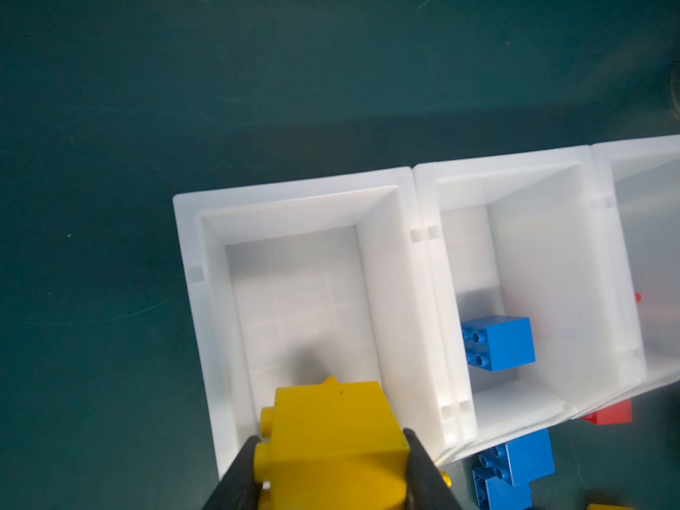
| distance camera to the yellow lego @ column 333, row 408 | 87 mm |
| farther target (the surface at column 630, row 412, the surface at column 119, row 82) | the surface at column 630, row 412 |
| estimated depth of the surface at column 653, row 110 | 316 mm |
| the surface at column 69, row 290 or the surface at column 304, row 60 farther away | the surface at column 304, row 60 |
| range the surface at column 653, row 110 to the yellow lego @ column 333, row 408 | 436 mm |
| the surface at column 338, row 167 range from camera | 231 mm |
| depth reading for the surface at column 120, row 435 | 177 mm |
